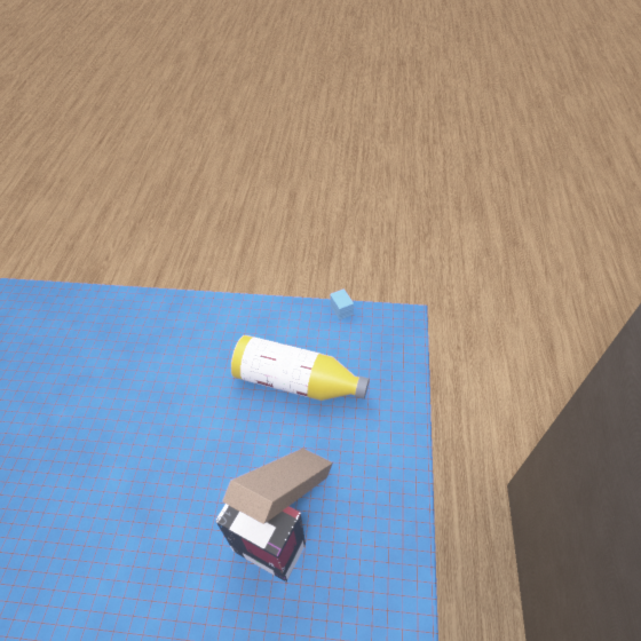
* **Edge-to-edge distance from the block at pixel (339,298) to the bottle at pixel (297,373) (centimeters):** 10
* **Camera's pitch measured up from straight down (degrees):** 38
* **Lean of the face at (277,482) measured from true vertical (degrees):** 35
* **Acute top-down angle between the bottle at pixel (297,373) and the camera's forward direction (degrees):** 71
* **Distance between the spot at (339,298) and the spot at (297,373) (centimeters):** 17
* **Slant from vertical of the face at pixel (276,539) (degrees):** 90
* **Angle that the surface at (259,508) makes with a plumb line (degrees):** 55
